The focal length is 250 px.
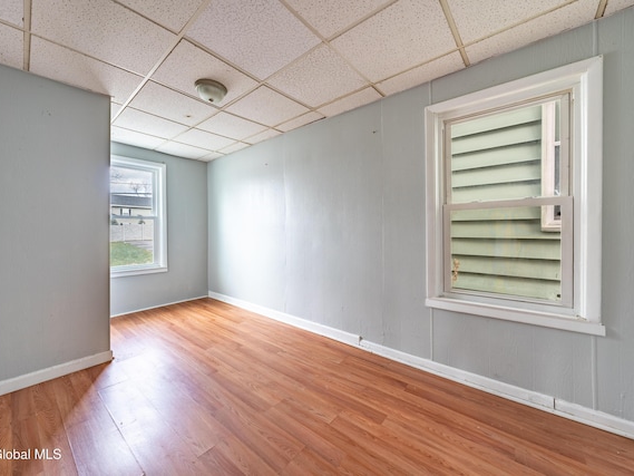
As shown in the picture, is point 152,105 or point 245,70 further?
point 152,105

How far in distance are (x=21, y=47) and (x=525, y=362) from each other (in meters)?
4.03

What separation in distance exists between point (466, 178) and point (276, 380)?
226 centimetres

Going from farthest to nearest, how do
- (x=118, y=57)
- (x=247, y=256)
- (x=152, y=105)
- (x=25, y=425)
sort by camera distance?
1. (x=247, y=256)
2. (x=152, y=105)
3. (x=118, y=57)
4. (x=25, y=425)

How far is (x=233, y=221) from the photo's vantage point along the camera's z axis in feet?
13.2

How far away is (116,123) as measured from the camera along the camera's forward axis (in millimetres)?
2807

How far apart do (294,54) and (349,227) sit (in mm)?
1578

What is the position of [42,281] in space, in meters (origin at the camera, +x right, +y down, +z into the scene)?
(-2.23, 0.35, 1.94)

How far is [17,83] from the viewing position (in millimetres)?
1836

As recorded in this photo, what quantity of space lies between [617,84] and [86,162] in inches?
152

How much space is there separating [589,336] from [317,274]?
7.07ft

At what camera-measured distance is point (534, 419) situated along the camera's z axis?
5.46 feet

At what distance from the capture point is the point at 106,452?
1.31 meters

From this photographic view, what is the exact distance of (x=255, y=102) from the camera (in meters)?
2.43

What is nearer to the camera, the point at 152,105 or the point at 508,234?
the point at 508,234

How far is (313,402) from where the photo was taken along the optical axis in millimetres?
1765

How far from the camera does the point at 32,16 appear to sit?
138cm

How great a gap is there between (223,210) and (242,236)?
26.7 inches

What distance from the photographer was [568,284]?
1.77 meters

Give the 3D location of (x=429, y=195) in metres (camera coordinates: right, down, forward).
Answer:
(0.93, -0.35, 2.18)

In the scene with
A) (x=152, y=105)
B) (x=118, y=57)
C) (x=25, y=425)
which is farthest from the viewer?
(x=152, y=105)

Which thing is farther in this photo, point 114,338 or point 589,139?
point 114,338

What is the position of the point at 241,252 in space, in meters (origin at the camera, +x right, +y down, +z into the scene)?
(-1.20, 0.23, 3.91)
